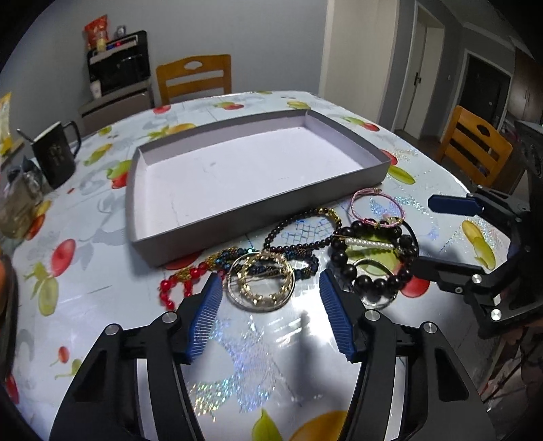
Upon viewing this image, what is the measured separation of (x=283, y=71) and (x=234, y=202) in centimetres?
150.1

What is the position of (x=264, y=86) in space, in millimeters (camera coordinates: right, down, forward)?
(-50, -995, 1272)

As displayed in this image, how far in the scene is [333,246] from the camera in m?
0.168

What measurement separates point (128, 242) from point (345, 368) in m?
0.218

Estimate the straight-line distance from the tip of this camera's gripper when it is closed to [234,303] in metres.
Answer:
0.037

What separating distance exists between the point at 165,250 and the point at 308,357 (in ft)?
0.427

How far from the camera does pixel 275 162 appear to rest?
0.264 meters

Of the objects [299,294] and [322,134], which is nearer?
[299,294]

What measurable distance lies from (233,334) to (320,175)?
201 millimetres

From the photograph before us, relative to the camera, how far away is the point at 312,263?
0.163 m

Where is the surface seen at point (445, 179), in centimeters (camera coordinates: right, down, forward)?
(32.3, -8.3, 28.2)

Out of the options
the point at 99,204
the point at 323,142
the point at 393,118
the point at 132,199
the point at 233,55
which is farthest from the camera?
the point at 393,118

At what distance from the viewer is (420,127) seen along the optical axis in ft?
7.774

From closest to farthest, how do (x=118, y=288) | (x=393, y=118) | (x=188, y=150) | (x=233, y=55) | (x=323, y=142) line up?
(x=118, y=288) → (x=188, y=150) → (x=323, y=142) → (x=233, y=55) → (x=393, y=118)

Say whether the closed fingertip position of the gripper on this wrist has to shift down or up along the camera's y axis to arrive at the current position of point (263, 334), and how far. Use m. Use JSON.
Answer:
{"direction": "down", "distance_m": 0.039}

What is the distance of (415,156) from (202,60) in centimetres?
112.0

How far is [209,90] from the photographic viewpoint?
95.3 cm

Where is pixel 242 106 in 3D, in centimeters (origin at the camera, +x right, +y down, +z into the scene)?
(-7.3, -29.2, 45.3)

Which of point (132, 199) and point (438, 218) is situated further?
point (438, 218)

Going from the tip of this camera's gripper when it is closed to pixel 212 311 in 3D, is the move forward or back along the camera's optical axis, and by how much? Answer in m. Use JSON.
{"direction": "back", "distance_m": 0.033}

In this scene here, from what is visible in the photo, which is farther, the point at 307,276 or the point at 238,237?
the point at 238,237

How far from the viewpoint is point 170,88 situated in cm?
83.8

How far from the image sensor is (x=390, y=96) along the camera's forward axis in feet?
5.724

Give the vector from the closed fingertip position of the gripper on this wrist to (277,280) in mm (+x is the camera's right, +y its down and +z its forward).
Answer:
(4, 8, 25)

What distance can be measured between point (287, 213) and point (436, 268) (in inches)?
5.24

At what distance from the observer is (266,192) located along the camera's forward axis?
0.223 meters

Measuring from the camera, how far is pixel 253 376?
107 mm
